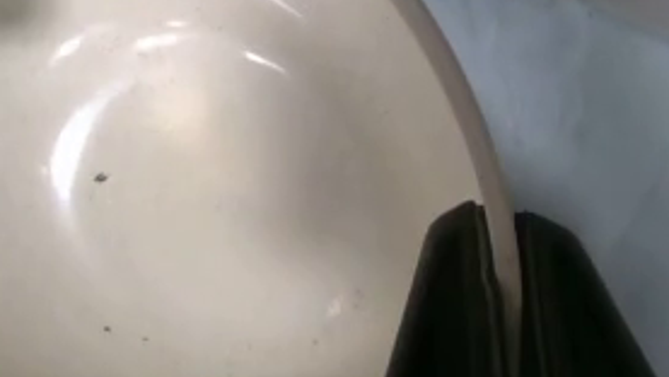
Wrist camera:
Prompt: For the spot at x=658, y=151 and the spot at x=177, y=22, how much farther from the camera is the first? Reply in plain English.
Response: Roughly 42.0 centimeters farther from the camera.

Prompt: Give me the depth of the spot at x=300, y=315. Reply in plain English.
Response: Its depth is about 17.4 centimeters.

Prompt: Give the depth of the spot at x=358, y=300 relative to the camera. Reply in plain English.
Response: About 16.6 centimeters from the camera.

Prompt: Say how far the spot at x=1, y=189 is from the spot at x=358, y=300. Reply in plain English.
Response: Estimated: 8.2 centimeters.

